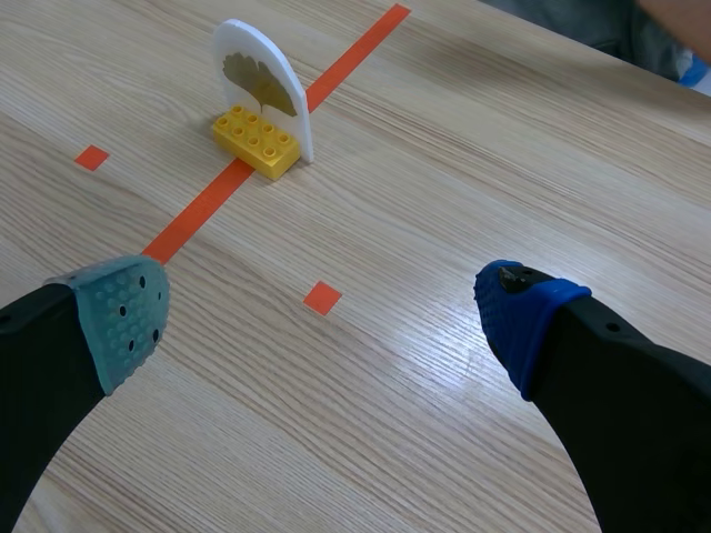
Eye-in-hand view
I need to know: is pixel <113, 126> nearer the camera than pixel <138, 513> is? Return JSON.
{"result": false}

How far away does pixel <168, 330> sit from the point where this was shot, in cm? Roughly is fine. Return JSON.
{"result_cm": 28}

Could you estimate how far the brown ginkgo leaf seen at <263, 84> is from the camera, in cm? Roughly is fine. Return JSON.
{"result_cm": 31}

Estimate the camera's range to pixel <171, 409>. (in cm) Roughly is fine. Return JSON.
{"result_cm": 26}

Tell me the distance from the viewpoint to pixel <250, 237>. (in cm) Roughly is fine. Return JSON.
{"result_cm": 32}

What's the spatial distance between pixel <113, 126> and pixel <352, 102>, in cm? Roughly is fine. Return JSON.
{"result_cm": 20}

